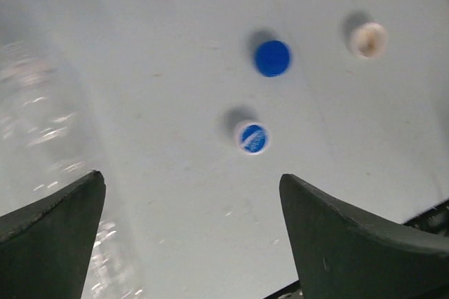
(1) gripper right or left of the blue cap @ (272,53)?
Solution: left
(2) right or left: the white bottle cap @ (251,134) position relative to gripper in the photo?
Solution: right
(3) Would the fingertips stop short of being level with the white bottle cap @ (251,134) if the gripper moved 0.2 m the way it points?
Solution: nope
(4) Would moving the gripper ahead by 0.3 m carry its fingertips past the blue cap @ (272,53)?
Solution: yep
